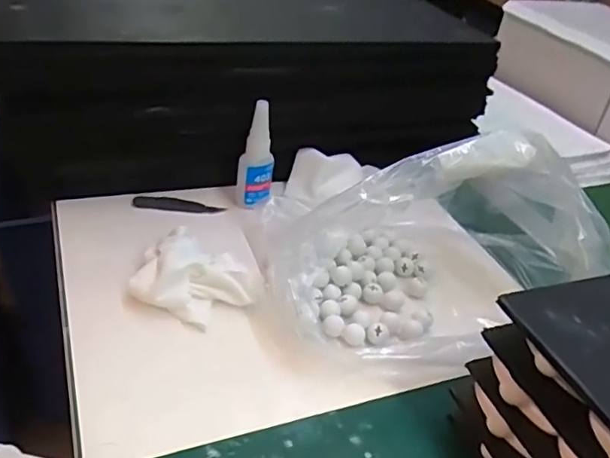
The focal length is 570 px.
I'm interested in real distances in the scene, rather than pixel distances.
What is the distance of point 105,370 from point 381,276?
0.232 meters

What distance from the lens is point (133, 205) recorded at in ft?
1.727

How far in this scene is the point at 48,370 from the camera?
104.2cm

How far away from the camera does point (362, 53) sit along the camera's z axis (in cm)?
55.1

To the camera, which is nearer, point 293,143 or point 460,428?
point 460,428

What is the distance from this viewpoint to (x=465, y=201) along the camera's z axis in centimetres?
56.5

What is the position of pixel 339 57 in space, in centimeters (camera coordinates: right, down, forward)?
(3.3, -16.3, 54.1)

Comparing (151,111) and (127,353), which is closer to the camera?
(127,353)

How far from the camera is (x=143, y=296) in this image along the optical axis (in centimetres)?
41.7

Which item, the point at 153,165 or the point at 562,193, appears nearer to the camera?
the point at 562,193

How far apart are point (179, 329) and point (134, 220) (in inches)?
5.45

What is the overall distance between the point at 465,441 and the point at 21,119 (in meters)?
0.432

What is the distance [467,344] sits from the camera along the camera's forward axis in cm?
41.4

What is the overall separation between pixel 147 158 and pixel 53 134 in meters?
0.081

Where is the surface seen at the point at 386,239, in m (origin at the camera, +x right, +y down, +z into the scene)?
(0.075, 0.009, 0.526)

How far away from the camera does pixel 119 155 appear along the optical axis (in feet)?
1.664

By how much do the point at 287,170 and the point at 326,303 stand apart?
0.194m

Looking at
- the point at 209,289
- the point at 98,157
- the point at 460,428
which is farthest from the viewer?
the point at 98,157

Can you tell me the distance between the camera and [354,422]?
14.85 inches

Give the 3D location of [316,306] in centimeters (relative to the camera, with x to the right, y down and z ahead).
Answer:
(0.9, 6.0, 44.4)

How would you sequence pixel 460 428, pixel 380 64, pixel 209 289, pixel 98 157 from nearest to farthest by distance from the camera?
pixel 460 428, pixel 209 289, pixel 98 157, pixel 380 64

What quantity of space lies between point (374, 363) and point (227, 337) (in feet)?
0.353

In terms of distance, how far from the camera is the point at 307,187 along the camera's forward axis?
58.2cm
